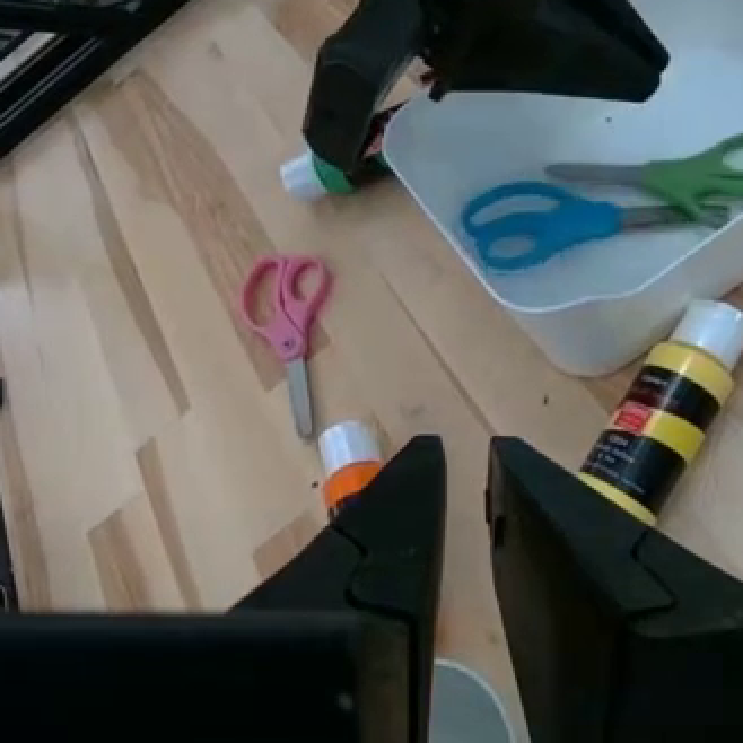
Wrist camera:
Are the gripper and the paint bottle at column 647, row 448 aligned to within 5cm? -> No.
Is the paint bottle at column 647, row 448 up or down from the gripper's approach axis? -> Down.
